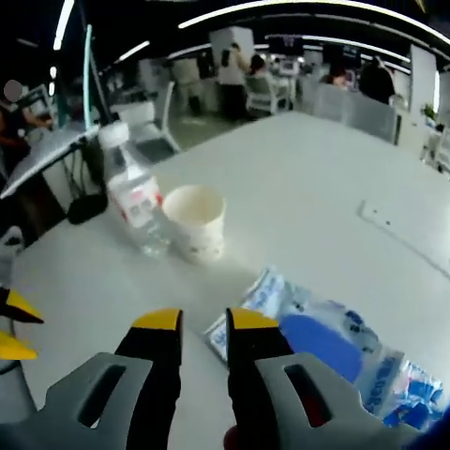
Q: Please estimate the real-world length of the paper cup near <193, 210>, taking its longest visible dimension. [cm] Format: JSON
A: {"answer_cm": 9.1}
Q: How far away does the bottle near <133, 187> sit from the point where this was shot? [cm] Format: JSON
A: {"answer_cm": 19.7}
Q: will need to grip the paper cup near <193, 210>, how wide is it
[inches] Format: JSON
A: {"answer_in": 2.1}
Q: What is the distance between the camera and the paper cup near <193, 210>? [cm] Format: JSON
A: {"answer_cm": 24.7}
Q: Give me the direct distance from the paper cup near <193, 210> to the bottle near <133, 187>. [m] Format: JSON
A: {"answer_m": 0.082}
